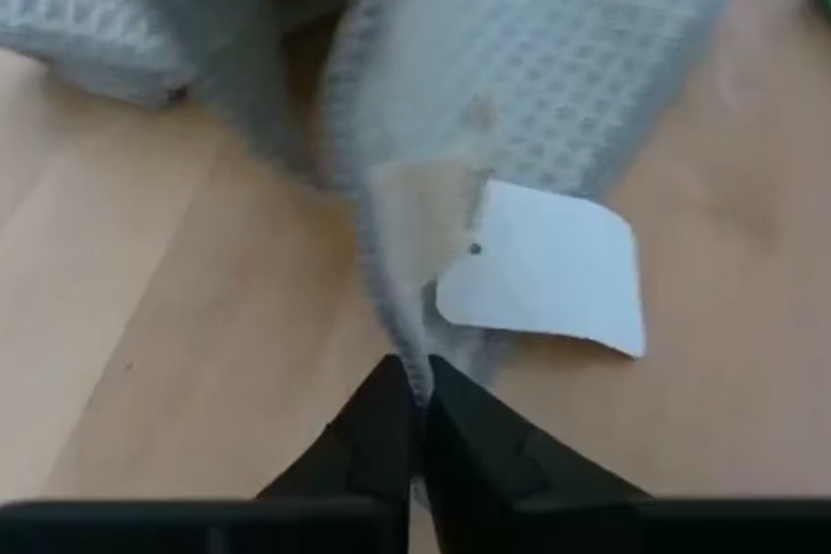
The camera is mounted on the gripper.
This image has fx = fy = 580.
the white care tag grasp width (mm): 39
